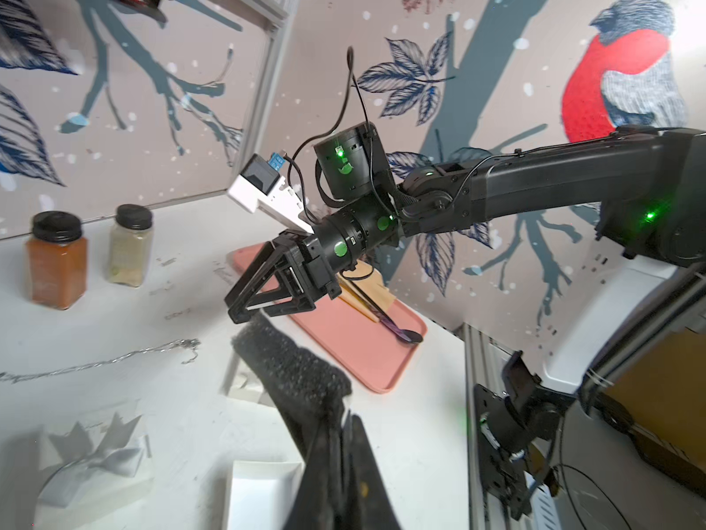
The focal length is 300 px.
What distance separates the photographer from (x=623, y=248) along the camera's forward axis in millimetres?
347

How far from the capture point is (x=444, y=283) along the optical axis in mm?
789

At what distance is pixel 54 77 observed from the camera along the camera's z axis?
38.6 centimetres

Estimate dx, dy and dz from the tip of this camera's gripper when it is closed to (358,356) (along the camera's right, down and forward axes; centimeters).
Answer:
(1.3, 10.0, 42.6)

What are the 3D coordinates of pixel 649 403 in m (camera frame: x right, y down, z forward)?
(0.705, 0.308, 0.755)

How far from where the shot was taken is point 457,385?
1.927ft

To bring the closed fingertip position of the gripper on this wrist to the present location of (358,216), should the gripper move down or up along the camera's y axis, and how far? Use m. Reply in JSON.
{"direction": "up", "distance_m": 0.098}

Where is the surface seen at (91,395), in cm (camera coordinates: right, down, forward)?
(-27.3, 12.7, 29.7)

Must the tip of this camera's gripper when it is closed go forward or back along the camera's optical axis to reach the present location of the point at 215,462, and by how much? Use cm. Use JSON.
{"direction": "forward", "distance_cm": 20.9}

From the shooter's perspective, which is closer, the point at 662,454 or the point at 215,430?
the point at 215,430

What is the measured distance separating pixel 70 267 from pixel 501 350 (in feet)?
2.79

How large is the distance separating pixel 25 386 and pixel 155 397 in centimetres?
11.5

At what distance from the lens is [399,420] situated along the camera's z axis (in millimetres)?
458

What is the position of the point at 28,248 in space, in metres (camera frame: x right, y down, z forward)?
(-0.353, -0.017, 0.304)

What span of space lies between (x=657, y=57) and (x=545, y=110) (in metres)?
0.17

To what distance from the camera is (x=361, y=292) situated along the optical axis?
2.206ft

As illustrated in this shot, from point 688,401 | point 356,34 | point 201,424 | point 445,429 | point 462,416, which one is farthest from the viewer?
point 688,401

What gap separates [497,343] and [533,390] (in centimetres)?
38.2

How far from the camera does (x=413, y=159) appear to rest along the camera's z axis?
702 millimetres

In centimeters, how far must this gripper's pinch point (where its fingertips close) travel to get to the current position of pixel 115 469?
25.5

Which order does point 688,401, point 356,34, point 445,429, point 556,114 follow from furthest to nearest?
point 688,401 > point 356,34 > point 556,114 > point 445,429

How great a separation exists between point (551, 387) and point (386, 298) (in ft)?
1.11

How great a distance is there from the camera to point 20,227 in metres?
0.42

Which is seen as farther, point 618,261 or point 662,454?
point 662,454

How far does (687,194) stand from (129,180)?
801mm

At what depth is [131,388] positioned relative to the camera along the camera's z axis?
1.050ft

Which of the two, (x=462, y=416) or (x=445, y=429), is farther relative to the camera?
(x=462, y=416)
